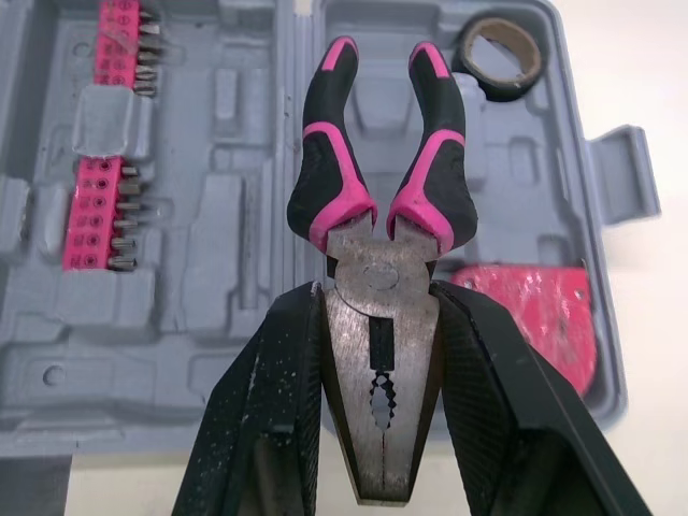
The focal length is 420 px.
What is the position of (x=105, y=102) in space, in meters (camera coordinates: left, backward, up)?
(0.098, -0.172, 0.065)

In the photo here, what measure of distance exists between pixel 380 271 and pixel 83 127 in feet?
0.483

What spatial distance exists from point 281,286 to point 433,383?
0.283 ft

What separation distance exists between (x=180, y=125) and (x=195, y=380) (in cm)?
11.0

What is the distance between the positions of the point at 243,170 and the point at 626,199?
0.525 ft

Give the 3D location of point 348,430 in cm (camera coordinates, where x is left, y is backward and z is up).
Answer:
(-0.1, -8.0, -3.2)

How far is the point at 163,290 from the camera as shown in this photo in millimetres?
163

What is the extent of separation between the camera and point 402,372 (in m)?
0.082

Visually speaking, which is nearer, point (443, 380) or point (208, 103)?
point (443, 380)

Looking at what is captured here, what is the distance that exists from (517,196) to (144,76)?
17.4 centimetres

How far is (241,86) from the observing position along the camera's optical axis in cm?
18.9

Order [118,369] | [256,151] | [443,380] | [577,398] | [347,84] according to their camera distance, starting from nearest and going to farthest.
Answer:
[577,398], [443,380], [347,84], [118,369], [256,151]

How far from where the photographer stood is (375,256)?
96 mm

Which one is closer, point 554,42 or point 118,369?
point 118,369

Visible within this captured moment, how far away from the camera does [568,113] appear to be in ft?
0.628

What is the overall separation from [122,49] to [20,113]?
0.049 meters

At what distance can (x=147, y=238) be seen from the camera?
0.550ft

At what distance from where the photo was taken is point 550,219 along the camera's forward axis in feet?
0.610

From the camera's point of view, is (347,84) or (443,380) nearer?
(443,380)

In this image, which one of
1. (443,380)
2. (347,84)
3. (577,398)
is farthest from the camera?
(347,84)

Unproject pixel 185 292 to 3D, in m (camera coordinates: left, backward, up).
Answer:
(0.060, -0.158, -0.012)

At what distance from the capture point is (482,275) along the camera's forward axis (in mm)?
167

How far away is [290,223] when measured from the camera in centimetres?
10.9
